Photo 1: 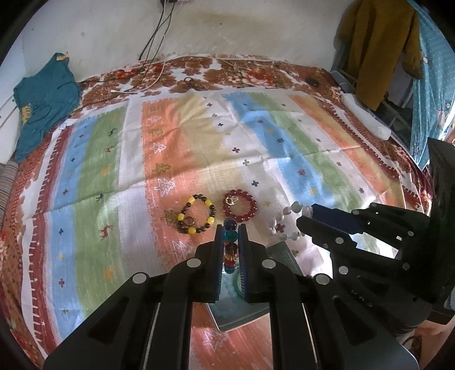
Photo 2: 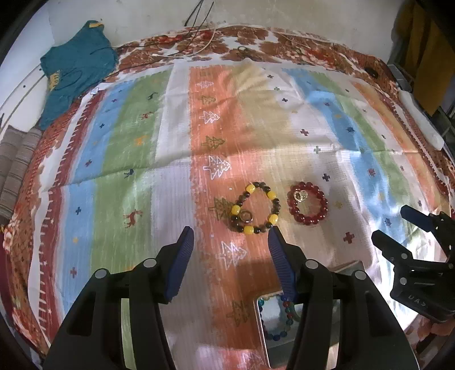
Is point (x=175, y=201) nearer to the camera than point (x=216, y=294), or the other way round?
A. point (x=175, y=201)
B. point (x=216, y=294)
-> B
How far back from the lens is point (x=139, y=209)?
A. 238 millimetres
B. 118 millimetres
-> A
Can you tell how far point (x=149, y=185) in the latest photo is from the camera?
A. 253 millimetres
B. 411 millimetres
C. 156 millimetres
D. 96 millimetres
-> A
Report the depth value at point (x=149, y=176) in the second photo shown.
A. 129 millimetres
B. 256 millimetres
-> B
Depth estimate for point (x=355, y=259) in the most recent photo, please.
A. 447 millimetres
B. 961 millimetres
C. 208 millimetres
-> C
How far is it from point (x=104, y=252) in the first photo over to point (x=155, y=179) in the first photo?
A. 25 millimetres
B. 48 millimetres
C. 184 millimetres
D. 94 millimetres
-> C
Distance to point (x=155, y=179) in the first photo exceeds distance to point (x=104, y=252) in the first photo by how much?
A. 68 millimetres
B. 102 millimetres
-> B
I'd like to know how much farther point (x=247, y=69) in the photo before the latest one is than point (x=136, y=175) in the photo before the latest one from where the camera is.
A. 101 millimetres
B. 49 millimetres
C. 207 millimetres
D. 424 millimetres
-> D
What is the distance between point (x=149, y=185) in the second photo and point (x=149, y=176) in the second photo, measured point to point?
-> 16 millimetres
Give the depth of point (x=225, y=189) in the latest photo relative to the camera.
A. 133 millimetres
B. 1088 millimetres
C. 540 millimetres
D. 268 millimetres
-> D
